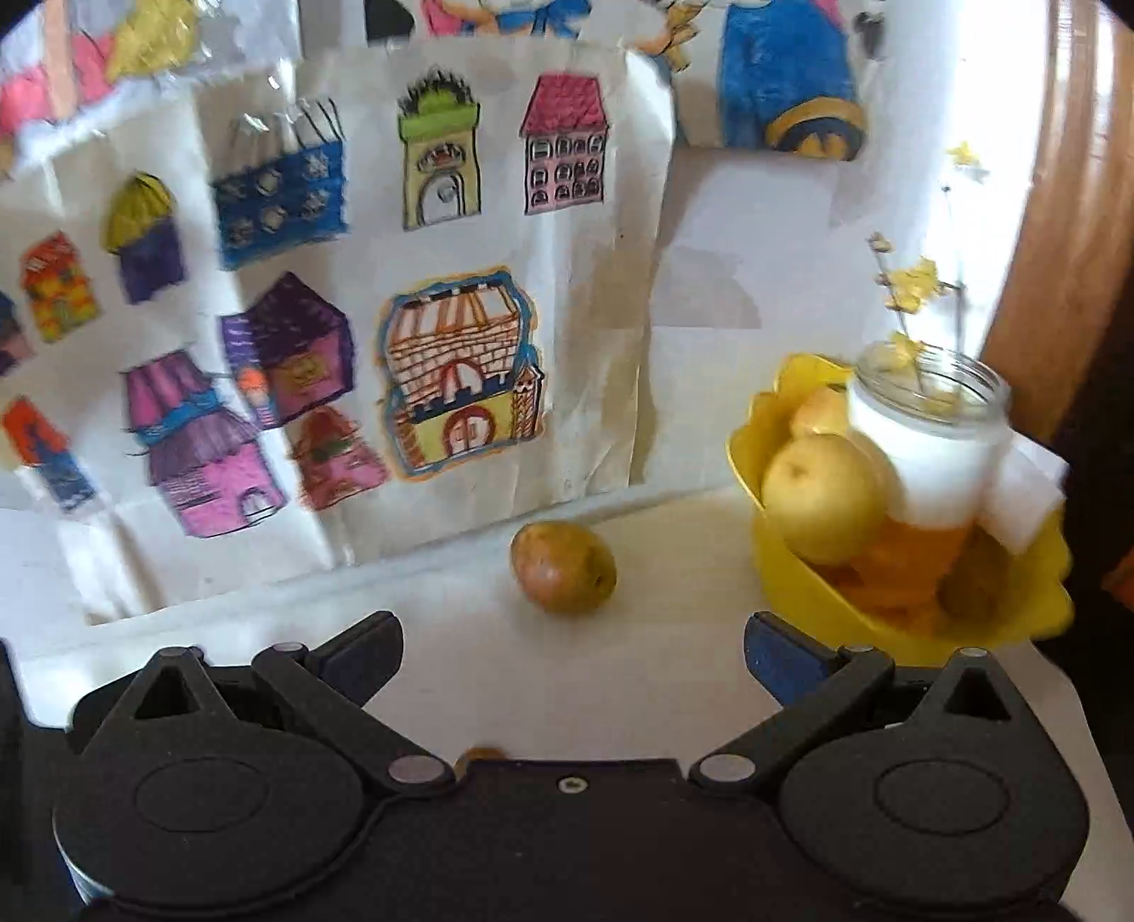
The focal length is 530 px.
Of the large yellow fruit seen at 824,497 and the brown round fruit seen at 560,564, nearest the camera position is the large yellow fruit.
